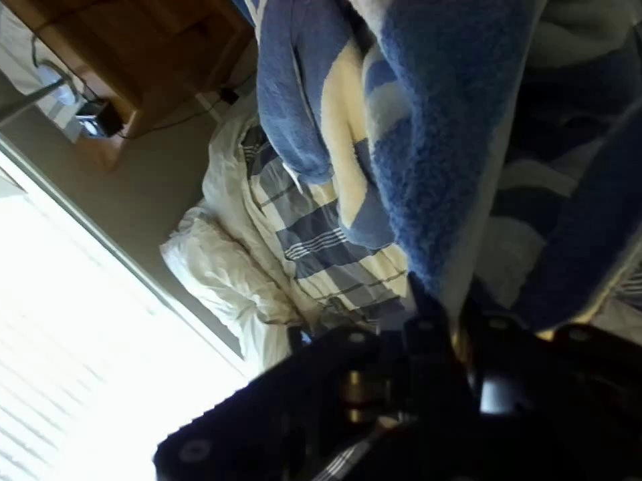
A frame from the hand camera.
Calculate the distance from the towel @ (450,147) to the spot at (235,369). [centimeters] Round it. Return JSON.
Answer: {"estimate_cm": 177}
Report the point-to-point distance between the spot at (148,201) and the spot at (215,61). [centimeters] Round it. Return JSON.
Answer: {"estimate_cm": 56}
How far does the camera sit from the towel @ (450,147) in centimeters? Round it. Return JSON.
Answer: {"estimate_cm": 15}
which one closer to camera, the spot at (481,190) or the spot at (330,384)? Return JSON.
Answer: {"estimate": "spot at (330,384)"}
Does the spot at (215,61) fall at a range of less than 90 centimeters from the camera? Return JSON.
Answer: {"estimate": false}
